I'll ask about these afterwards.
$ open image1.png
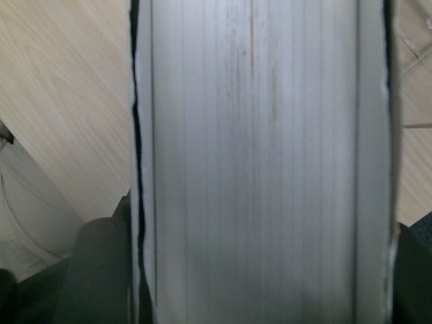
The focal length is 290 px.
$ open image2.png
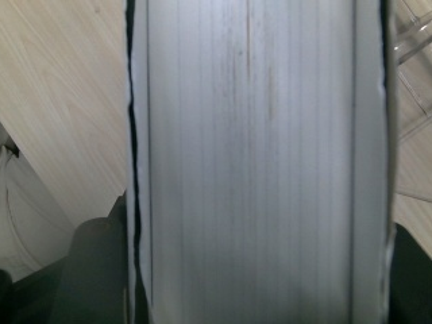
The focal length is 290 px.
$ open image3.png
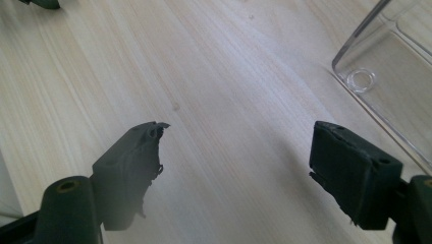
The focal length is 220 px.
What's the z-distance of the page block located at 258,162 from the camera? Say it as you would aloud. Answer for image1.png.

Six centimetres.

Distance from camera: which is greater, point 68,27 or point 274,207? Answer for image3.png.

Point 68,27.

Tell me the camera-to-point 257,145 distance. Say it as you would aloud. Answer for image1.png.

Six centimetres.

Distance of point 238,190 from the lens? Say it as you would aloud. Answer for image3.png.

Fourteen centimetres.

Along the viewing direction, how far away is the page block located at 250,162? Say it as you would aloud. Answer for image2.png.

Six centimetres.

